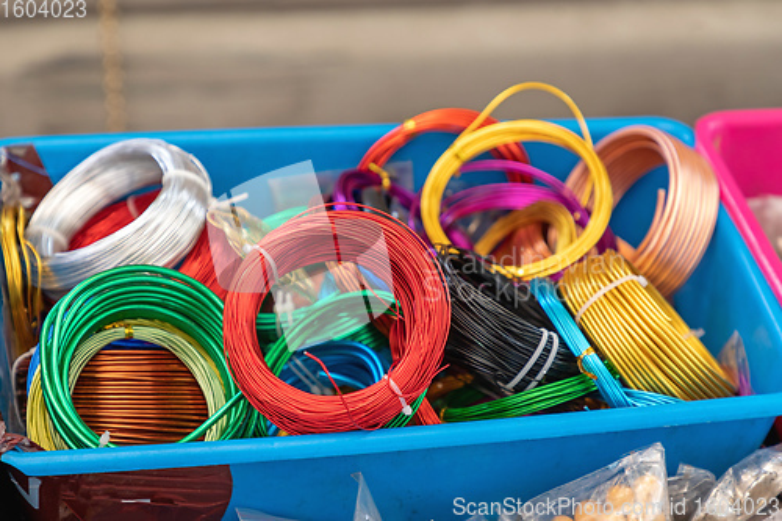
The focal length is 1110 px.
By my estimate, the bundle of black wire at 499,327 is 530 mm from the camera.
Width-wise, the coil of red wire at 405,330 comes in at 102 mm.
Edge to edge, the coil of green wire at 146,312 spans 88 mm.
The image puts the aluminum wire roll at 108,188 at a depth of 598 mm.
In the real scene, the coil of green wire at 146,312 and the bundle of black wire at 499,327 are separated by 172 mm, point to point.
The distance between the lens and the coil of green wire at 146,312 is 542 mm.
